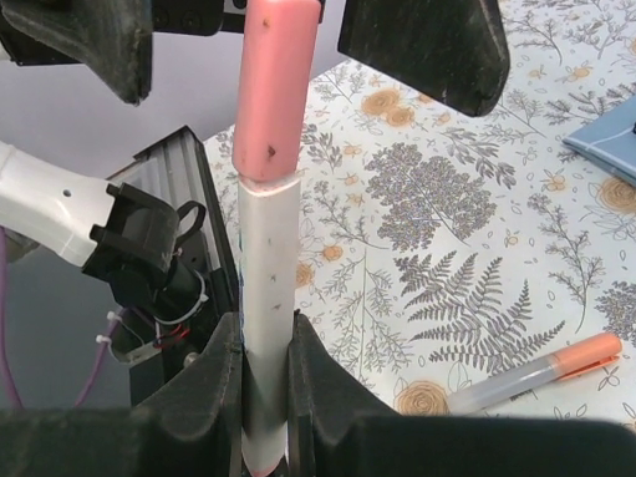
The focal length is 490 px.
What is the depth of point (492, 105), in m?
0.104
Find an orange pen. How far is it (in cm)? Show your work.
Position in the image: (599, 350)
Endpoints: (449, 410), (620, 342)
Span in pixels = √((620 − 449)² + (410 − 342)²) = 184 px
Physical span ≈ 11.8 cm
Depth = focal length × physical span ÷ span in pixels = 490 × 11.8 ÷ 184 = 31.4 cm
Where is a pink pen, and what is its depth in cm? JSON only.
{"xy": [280, 33], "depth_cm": 7.8}
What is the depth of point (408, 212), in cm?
46.9
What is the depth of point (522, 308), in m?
0.372
